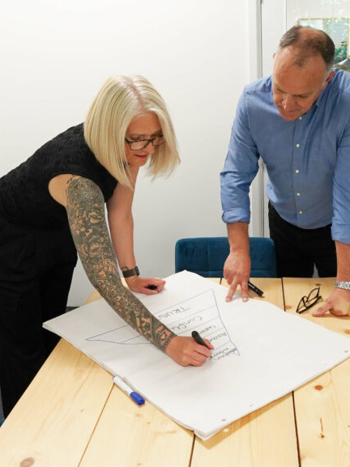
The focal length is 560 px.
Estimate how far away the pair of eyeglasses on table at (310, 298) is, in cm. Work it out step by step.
Opposite edges: (295, 311), (320, 292)
Physical size parallel to the image plane ≈ 9.5 cm
Size in the image = √((320 − 295)² + (311 − 292)²) = 31 px
Depth = focal length × physical size / size in the image = 560 × 9.5 / 31 = 171.6 cm
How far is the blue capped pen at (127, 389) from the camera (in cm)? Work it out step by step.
Opposite edges: (113, 376), (143, 405)
Physical size parallel to the image plane ≈ 9.4 cm
Size in the image = √((143 − 113)² + (405 − 376)²) = 42 px
Depth = focal length × physical size / size in the image = 560 × 9.4 / 42 = 125.3 cm
